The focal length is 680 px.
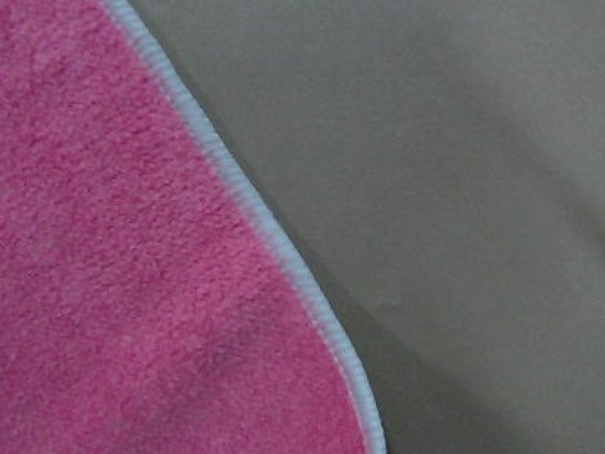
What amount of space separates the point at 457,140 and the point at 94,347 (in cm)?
11.6

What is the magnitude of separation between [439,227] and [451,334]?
29mm

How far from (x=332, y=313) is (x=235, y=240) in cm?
3.3

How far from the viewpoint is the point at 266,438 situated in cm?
18.8

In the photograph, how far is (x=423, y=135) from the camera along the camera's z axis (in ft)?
0.598

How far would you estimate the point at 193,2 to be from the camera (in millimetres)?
187

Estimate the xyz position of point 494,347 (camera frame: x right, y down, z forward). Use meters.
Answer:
(0.052, 0.033, 0.183)

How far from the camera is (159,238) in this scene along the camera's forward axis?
0.189 metres

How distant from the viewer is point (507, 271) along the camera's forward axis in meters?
0.182

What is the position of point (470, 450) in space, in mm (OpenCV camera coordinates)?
(46, 61, 185)

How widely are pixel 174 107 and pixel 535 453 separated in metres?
0.136

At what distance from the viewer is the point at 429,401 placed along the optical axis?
185mm

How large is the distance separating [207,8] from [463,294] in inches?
4.11

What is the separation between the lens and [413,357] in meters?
0.185

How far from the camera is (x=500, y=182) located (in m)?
0.181

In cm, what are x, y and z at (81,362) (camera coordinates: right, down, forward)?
(-6.3, 3.8, 19.3)

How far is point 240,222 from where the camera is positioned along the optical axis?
0.187m
